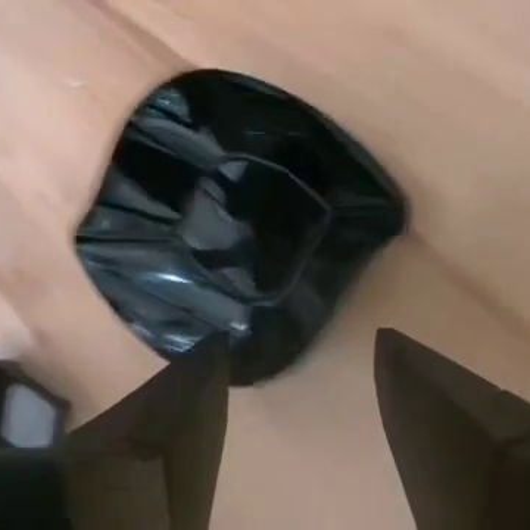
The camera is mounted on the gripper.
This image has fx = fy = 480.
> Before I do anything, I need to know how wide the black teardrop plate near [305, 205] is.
About 0.075 metres
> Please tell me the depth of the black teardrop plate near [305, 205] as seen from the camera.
About 0.117 metres
